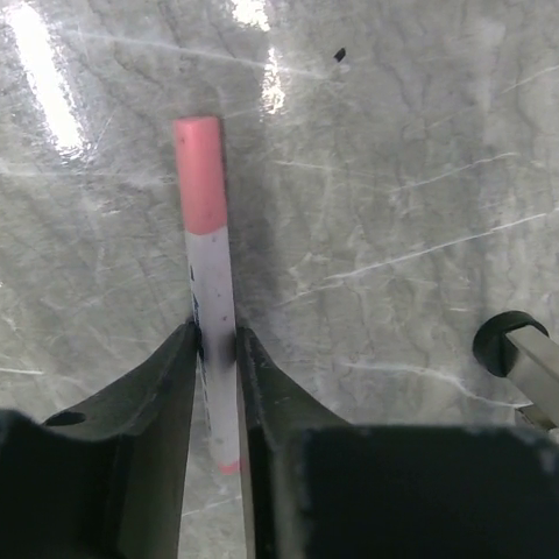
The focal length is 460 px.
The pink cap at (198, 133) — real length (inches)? Approx. 1.2 in.
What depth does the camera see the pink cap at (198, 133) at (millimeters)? Approx. 119 mm.
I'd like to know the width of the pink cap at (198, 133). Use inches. Approx. 0.5 in.
